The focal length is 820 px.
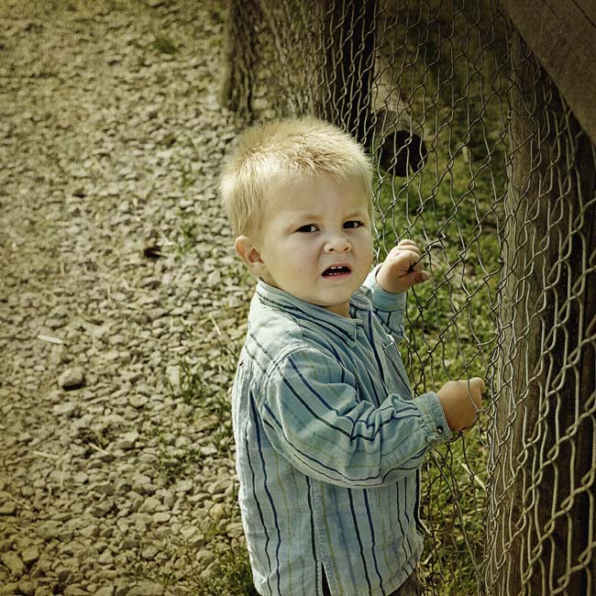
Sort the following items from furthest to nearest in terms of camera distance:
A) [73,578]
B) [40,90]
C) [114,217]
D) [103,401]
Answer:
[40,90] > [114,217] > [103,401] > [73,578]

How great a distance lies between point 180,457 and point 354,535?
1524 mm

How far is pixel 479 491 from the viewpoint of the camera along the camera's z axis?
288 centimetres

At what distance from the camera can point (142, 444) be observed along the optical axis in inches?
125

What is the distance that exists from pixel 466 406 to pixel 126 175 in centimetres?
359

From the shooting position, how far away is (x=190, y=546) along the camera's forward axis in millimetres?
2762

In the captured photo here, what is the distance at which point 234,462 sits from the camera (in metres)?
3.11

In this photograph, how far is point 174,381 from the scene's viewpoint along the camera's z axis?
3484mm

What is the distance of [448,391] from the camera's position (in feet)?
5.17

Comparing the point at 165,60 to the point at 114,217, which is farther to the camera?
the point at 165,60

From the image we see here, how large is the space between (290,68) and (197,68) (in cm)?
171

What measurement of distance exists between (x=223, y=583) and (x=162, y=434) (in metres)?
0.80

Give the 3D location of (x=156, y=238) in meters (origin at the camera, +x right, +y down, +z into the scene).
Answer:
(-0.76, -0.32, 4.36)

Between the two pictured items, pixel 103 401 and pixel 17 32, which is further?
pixel 17 32

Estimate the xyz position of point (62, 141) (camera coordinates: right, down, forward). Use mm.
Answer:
(-1448, -962, 5023)

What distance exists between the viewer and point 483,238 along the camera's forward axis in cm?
442

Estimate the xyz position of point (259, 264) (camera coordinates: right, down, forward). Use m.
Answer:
(-0.08, -0.07, 1.76)

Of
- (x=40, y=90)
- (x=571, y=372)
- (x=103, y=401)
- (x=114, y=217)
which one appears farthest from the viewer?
(x=40, y=90)

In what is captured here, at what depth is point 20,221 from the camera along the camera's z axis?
4.48 meters

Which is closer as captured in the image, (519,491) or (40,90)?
(519,491)

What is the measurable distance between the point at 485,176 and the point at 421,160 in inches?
116

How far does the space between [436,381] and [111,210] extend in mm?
2187

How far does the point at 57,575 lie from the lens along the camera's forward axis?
264 cm
